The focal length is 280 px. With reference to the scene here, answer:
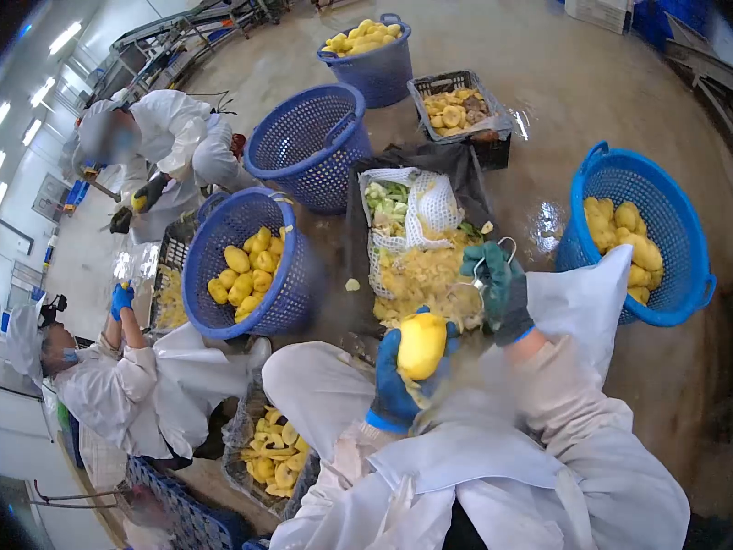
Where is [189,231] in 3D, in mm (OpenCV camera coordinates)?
(-733, -182, 990)

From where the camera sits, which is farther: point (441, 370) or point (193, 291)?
point (193, 291)

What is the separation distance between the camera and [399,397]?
0.359 meters

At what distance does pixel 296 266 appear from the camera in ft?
2.384

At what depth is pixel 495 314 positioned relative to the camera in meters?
0.350

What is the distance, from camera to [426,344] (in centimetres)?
36.2

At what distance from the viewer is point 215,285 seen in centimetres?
83.7

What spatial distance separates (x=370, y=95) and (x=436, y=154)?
0.702 meters

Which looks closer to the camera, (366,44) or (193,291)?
(193,291)

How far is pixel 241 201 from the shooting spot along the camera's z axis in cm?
83.1

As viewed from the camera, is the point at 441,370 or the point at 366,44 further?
the point at 366,44

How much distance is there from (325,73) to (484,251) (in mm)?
2108

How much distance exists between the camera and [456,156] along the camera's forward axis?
2.077 ft

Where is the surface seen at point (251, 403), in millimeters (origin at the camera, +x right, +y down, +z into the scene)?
(-352, 382, 736)

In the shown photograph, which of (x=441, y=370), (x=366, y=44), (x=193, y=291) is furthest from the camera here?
(x=366, y=44)

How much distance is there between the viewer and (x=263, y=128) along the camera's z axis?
0.905 m

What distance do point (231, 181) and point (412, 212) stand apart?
70.0cm

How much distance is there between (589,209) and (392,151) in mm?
564

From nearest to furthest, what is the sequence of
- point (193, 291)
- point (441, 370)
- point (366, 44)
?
point (441, 370), point (193, 291), point (366, 44)

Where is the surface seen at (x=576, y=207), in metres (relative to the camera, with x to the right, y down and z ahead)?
(0.440, -0.147, 0.462)

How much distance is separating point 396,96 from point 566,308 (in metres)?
1.183

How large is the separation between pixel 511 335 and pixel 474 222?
0.367 m

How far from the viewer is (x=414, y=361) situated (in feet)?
1.171
